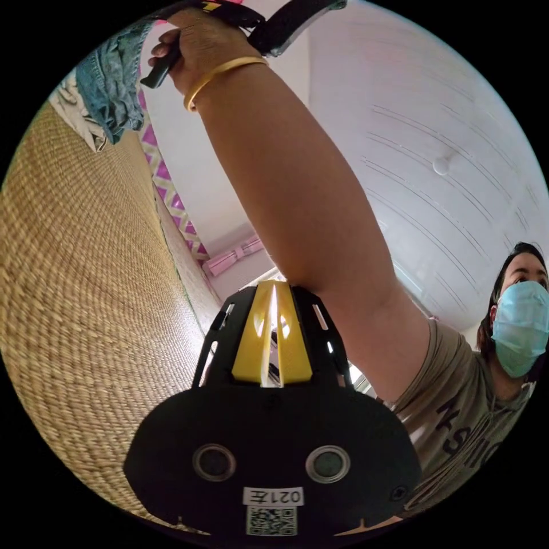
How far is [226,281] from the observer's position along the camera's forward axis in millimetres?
2987

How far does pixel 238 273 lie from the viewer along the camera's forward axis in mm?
3082

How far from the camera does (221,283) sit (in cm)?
295.6
